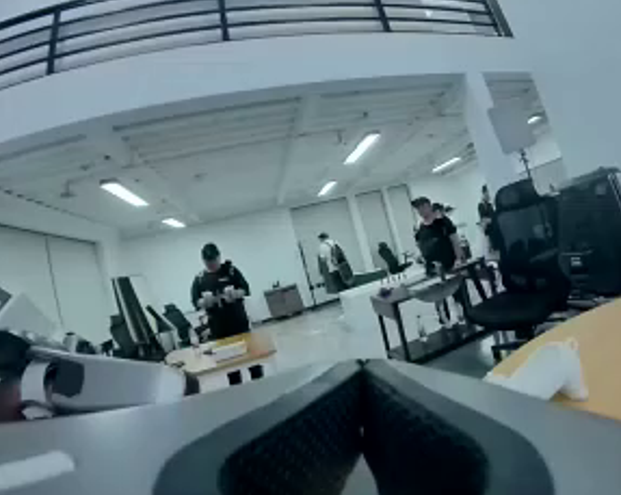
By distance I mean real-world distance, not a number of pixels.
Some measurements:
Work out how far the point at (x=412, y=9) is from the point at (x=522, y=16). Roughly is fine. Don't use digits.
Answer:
four feet
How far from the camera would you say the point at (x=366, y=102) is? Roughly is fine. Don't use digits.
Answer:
ten feet
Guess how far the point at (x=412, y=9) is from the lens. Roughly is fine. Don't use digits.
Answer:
eight feet
